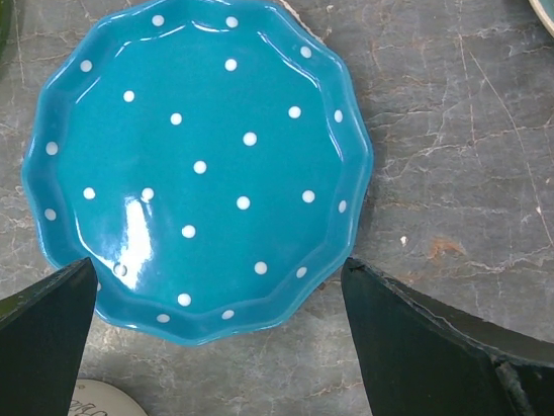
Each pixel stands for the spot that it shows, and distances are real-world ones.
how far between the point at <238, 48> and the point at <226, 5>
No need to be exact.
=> 23 mm.
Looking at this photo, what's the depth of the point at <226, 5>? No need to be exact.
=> 244 mm.
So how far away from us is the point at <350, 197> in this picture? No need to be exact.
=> 238 mm.
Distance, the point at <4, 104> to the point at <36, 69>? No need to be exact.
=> 32 mm.
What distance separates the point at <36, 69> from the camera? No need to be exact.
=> 269 mm.
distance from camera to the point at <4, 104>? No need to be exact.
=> 269 mm.
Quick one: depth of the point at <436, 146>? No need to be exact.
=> 259 mm.
